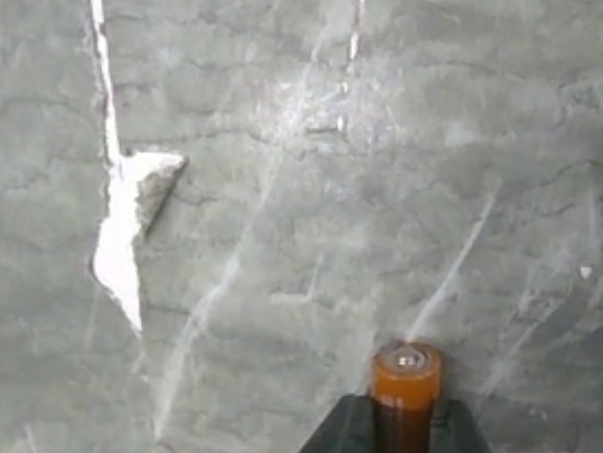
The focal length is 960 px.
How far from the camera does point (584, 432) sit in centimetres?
14.4

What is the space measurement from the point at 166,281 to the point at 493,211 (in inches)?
2.09

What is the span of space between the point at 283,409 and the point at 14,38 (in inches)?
2.72

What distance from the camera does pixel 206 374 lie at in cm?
16.0

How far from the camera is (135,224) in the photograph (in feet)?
0.495

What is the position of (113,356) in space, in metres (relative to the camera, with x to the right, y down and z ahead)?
(-0.030, 0.022, 0.163)

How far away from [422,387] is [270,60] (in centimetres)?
5.1

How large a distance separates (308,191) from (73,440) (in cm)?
6.8

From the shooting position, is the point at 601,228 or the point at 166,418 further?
the point at 166,418

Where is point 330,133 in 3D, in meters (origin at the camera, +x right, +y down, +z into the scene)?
(0.004, -0.013, 0.135)

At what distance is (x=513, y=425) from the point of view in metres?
0.147

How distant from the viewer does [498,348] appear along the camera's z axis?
5.59 inches

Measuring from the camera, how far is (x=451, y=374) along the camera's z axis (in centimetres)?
14.7

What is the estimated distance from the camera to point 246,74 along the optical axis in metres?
0.135

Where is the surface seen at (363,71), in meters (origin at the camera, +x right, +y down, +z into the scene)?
(0.009, -0.021, 0.130)

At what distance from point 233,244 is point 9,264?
0.038m

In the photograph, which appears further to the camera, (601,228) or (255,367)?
(255,367)

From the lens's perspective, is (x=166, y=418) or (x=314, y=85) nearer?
(x=314, y=85)

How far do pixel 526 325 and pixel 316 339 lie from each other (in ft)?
0.108

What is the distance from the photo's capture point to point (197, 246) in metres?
0.149

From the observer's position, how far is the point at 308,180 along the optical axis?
139 millimetres
